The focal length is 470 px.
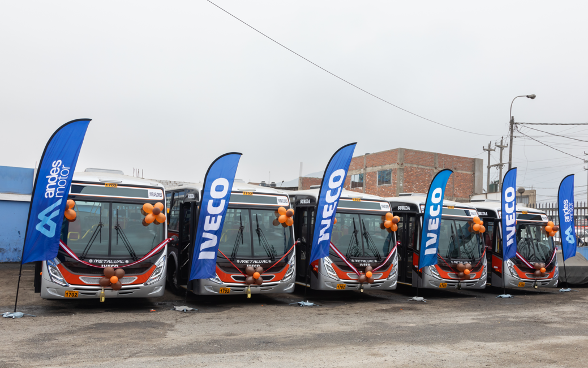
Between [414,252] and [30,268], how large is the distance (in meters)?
12.7

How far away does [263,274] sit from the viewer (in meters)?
9.99

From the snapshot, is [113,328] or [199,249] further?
[199,249]

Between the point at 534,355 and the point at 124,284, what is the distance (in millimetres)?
6887

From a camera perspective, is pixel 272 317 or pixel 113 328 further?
pixel 272 317

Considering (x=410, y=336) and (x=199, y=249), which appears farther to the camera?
(x=199, y=249)

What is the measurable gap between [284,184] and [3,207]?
36.4m

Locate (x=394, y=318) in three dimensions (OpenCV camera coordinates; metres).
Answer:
(1.98, 2.64, 9.32)

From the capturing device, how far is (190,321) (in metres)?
8.41

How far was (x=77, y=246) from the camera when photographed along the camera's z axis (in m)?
8.64

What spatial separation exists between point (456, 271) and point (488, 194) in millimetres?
11730

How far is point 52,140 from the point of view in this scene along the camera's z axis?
821 centimetres

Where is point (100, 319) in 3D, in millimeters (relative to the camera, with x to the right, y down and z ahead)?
(-3365, 2362, 8258)

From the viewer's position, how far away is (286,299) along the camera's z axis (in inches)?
452

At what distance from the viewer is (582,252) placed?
752 inches

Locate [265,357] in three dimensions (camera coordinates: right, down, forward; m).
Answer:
(-0.37, 2.23, 6.10)

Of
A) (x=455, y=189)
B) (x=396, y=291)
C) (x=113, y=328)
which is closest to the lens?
(x=113, y=328)

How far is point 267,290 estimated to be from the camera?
33.1 feet

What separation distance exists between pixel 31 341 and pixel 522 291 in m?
13.5

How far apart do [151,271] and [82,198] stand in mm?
1887

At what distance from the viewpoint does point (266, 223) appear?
10336mm

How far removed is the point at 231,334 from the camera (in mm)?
7438

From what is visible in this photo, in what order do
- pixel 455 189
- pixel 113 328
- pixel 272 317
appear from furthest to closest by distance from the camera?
pixel 455 189 > pixel 272 317 > pixel 113 328
